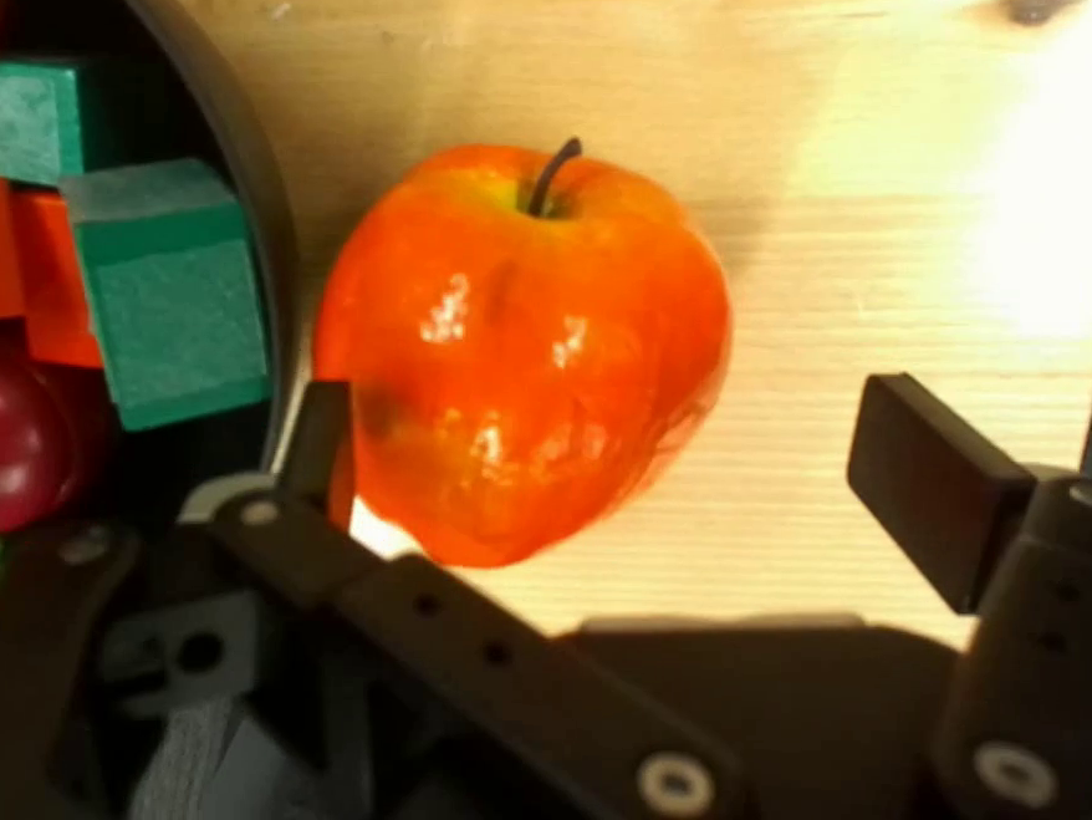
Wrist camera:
Side to side, the width of the apple toy seen at column 524, row 347 is about 81 mm.
The bowl seen at column 253, row 162 appears at a camera distance of 187 mm.
The depth of the apple toy seen at column 524, row 347 is 167 mm.
